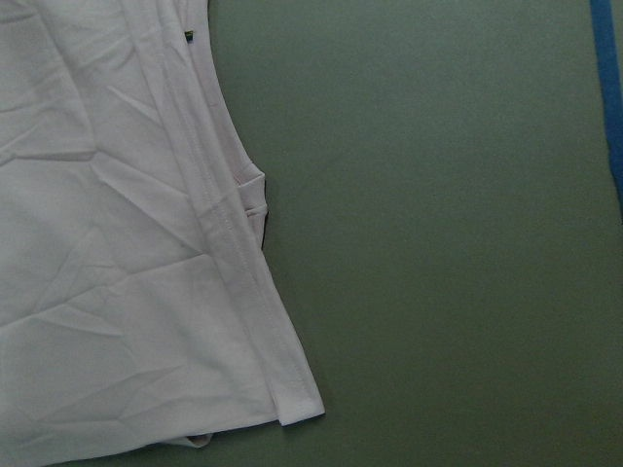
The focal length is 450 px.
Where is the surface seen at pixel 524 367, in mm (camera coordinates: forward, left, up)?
(249, -117, -75)

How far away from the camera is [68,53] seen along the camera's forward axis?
325 millimetres

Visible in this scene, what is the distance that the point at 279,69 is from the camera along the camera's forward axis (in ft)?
0.943

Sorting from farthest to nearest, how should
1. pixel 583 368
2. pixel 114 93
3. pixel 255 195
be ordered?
1. pixel 114 93
2. pixel 255 195
3. pixel 583 368

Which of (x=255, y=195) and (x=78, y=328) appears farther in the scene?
(x=78, y=328)

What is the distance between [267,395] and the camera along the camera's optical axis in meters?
0.284

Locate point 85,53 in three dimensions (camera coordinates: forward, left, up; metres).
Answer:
(0.322, 0.163, 0.128)

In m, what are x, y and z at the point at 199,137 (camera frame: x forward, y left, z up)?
(0.297, 0.075, 0.062)

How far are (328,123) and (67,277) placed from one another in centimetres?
21.6

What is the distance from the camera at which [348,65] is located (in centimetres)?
27.6

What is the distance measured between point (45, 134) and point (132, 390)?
0.642 ft

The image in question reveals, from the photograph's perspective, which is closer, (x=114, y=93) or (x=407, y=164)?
(x=407, y=164)

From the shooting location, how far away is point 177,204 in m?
0.302

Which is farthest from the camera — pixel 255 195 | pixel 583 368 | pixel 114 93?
pixel 114 93

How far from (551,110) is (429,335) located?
14.3 cm

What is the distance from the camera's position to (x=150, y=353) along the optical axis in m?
0.305

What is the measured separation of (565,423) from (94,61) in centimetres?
37.7

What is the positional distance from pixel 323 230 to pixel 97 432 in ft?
0.704

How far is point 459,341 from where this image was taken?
258 millimetres

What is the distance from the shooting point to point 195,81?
0.980ft

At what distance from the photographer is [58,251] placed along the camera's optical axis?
1.066 feet

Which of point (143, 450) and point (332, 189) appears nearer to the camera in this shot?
point (332, 189)

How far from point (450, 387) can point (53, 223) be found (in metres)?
0.292
